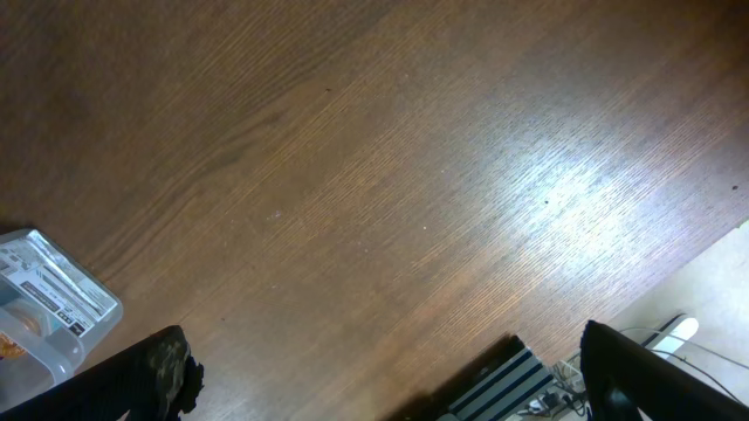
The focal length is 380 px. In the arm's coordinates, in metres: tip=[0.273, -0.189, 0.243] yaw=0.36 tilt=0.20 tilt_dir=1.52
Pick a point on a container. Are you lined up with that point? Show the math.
Container: at (61, 311)
Going straight down, the gripper lands at: (349, 179)
Offset right in the picture ~ -0.224 m
Offset up in the picture ~ -0.091 m
Picture right, in the arm's axes = (cos(yaw), sin(yaw)) = (cos(0.36), sin(0.36)) = (0.936, 0.352)
Picture up, in the arm's axes = (-sin(yaw), cos(yaw)) = (-0.352, 0.936)
Move = offset right * picture right + offset up * picture up = -0.224 * (0.936, 0.352) + (-0.091) * (-0.352, 0.936) = (-0.178, -0.164) m
Goal = tip + move = (0.273, -0.189) + (-0.178, -0.164) = (0.095, -0.353) m
Distance to move = sqrt((-0.178)**2 + (-0.164)**2) = 0.242 m
Lined up (within 0.02 m)? 0.242 >= 0.02, so no
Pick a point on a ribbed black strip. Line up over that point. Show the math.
Ribbed black strip: at (476, 393)
Going straight down, the gripper lands at: (349, 179)
Offset right in the picture ~ 0.129 m
Offset up in the picture ~ -0.225 m
Picture right, in the arm's axes = (cos(yaw), sin(yaw)) = (cos(0.36), sin(0.36)) = (0.936, 0.352)
Picture up, in the arm's axes = (-sin(yaw), cos(yaw)) = (-0.352, 0.936)
Move = offset right * picture right + offset up * picture up = 0.129 * (0.936, 0.352) + (-0.225) * (-0.352, 0.936) = (0.200, -0.165) m
Goal = tip + move = (0.273, -0.189) + (0.200, -0.165) = (0.473, -0.354) m
Distance to move = sqrt(0.200**2 + (-0.165)**2) = 0.259 m
Lined up to begin with (within 0.02 m)? 0.259 >= 0.02, so no
